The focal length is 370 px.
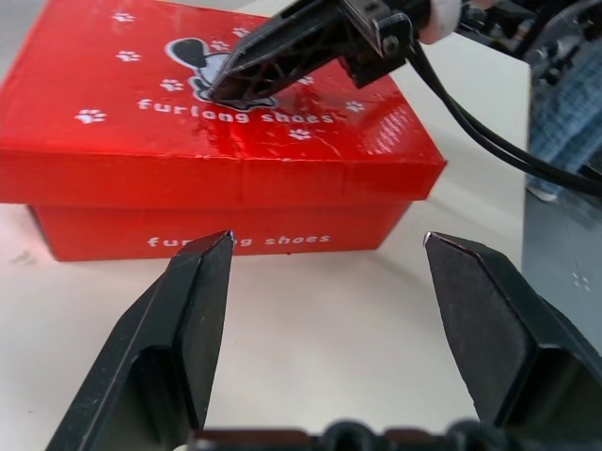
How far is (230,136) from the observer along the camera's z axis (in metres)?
0.168

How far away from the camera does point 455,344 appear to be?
85mm

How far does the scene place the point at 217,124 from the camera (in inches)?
6.76

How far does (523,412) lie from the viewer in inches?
2.60

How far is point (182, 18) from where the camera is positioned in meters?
0.231

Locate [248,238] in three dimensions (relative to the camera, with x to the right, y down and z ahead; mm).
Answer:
(-28, 7, 207)

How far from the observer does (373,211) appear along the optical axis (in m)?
0.214

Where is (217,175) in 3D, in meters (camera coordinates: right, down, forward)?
(-0.036, -0.023, 0.164)

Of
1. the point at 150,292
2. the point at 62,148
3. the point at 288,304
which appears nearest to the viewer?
the point at 150,292

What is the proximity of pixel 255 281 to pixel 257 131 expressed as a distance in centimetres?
8.3

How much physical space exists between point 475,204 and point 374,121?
140mm

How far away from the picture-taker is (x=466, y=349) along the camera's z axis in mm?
80

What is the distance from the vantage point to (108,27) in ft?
0.674

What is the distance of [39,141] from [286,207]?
109mm

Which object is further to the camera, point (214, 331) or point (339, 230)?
point (339, 230)

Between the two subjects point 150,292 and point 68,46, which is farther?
point 68,46

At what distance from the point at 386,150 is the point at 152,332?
0.157 meters

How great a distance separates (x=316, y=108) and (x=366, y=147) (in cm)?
3.7

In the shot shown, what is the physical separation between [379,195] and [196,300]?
0.148 m

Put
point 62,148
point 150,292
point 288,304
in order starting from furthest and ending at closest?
1. point 288,304
2. point 62,148
3. point 150,292

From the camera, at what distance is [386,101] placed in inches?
8.94

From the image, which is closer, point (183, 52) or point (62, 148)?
point (62, 148)

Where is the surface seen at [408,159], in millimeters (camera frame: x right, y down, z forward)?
(56, -34, 190)
